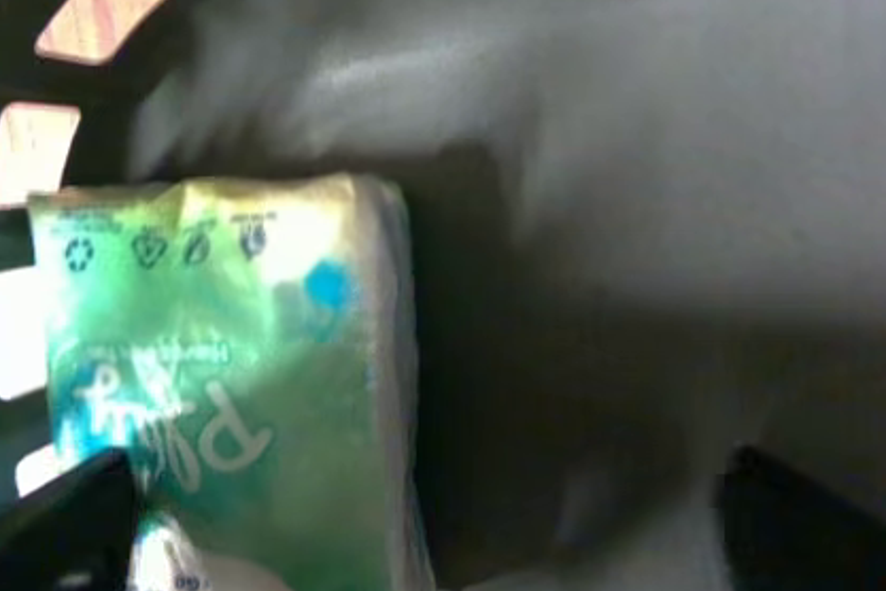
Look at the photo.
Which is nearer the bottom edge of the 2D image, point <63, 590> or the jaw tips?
Point <63, 590> is nearer the bottom of the 2D image than the jaw tips.
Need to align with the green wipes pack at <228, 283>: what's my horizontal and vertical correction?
Before approaching the green wipes pack at <228, 283>, the arm must first move 0.9 in left and 1.2 in up.
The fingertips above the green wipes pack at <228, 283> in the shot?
No.
